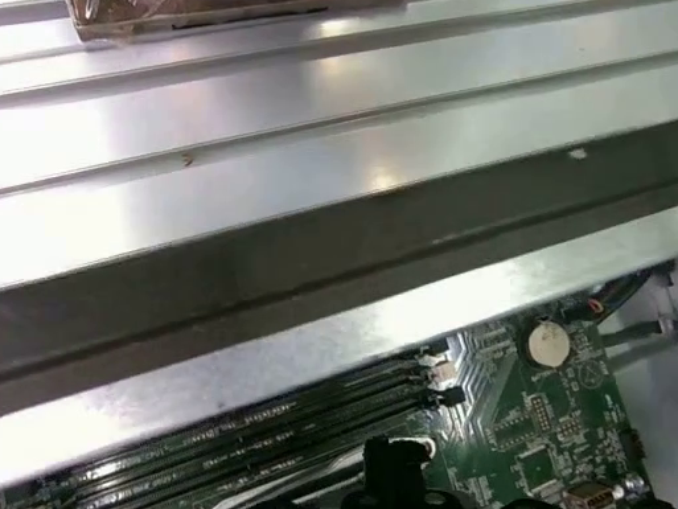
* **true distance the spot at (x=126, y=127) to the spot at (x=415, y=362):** 16 centimeters
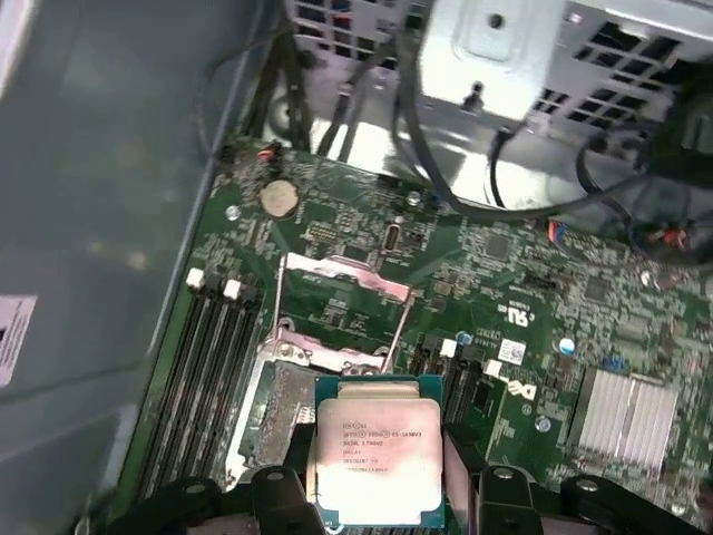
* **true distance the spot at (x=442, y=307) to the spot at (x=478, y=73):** 12 centimeters
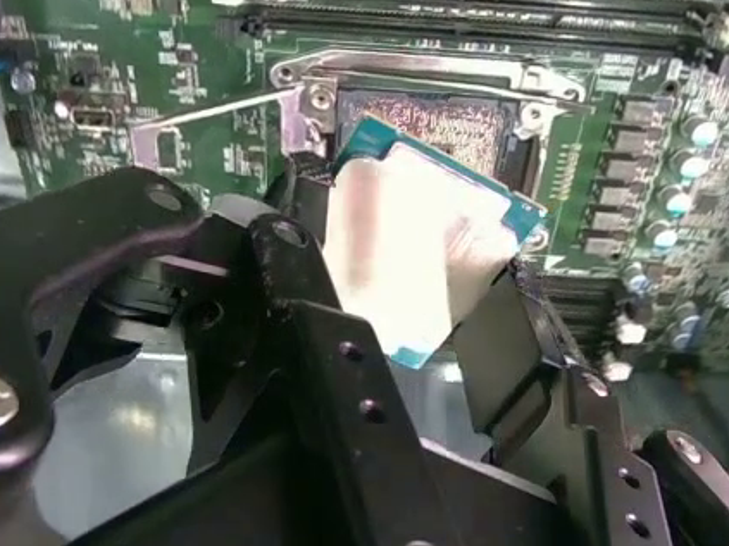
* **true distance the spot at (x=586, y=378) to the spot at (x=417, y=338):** 5 centimeters
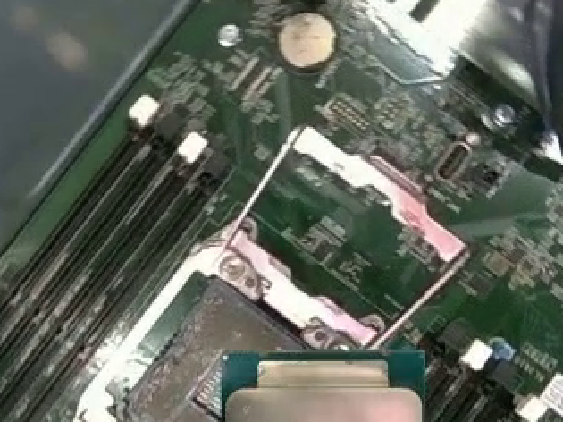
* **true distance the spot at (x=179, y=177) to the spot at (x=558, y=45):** 13 centimeters
